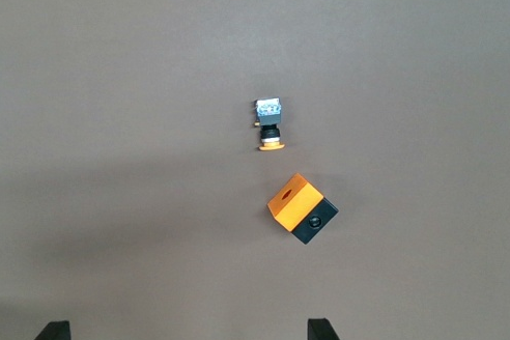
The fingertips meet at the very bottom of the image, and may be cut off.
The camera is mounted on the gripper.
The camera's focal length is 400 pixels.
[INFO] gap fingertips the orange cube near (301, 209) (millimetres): 432
